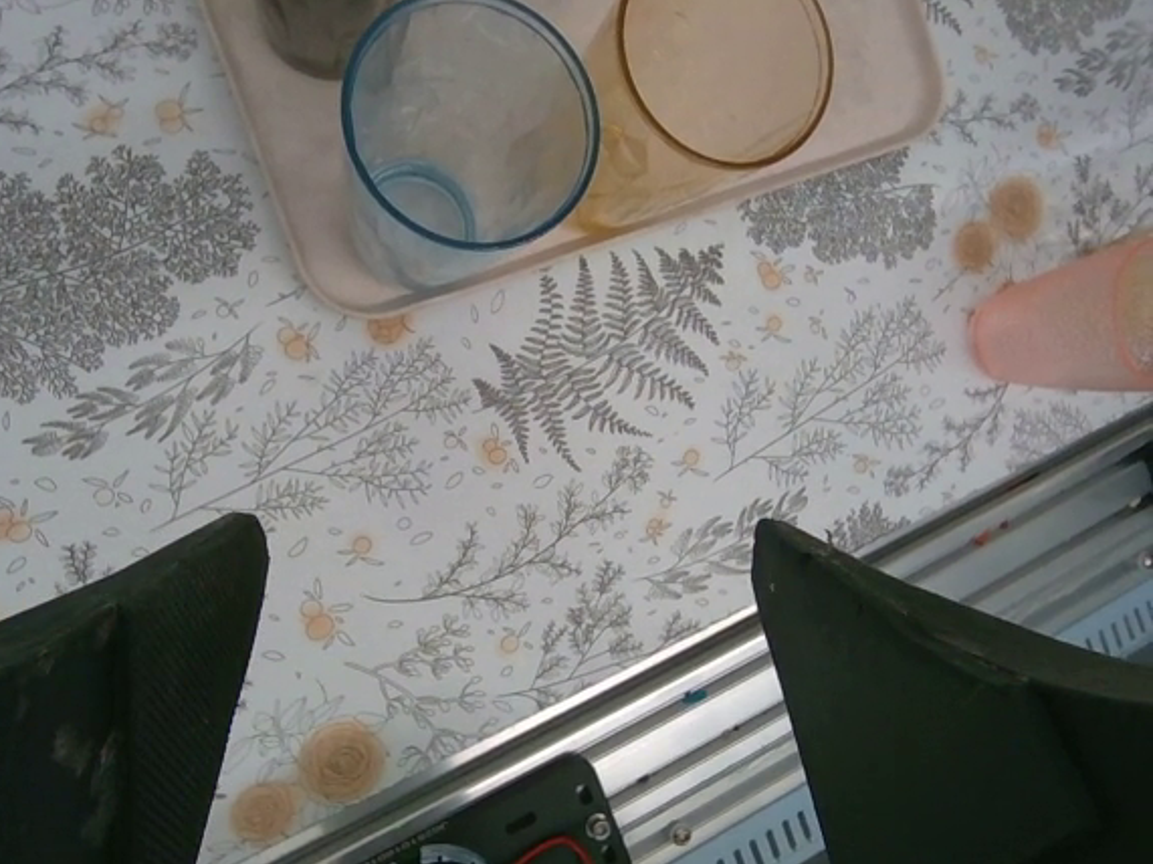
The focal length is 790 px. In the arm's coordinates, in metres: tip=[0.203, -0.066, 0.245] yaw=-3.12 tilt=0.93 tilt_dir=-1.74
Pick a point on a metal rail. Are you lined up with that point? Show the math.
Metal rail: pixel (742, 703)
Spot straight below the gripper: (390, 490)
Error right in the image ≈ 0.191 m
Error up in the image ≈ -0.118 m
Image right, in the arm's axes = (cos(yaw), sin(yaw)) = (cos(-3.12), sin(-3.12)) = (-1.000, -0.022)
Image up, in the arm's axes = (-sin(yaw), cos(yaw)) = (0.022, -1.000)
Move = error right · image right + error up · image up = 0.191 · (-1.000, -0.022) + (-0.118) · (0.022, -1.000) = (-0.194, 0.114) m
New position = tip + move = (0.203, -0.066) + (-0.194, 0.114) = (0.009, 0.048) m
Distance to move = √((-0.194)² + 0.114²) = 0.225 m
Lined up (within 0.02 m)? 0.225 ≥ 0.02, so no
